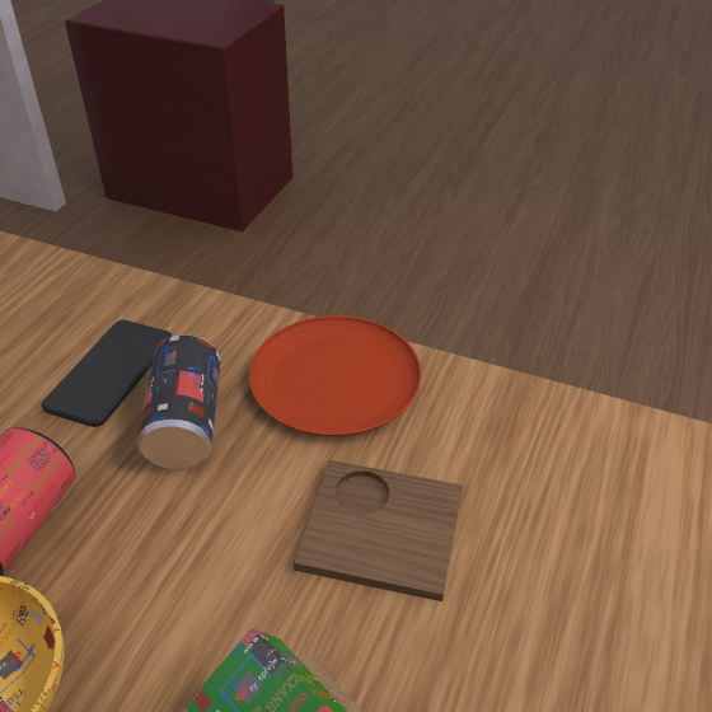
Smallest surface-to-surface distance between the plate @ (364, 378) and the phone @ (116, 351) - 10 cm
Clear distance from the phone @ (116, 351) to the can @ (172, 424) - 3 cm
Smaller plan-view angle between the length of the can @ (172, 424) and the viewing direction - 3°
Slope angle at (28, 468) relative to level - 36°
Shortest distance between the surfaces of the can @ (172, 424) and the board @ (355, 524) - 10 cm
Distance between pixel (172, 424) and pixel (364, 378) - 22 cm
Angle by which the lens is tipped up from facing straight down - 48°
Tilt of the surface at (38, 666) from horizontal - 36°
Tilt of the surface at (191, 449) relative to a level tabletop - 90°
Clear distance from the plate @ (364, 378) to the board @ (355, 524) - 3 cm
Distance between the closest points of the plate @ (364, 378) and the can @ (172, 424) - 3 cm
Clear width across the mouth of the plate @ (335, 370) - 17 cm
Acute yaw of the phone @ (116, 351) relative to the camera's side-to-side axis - 70°
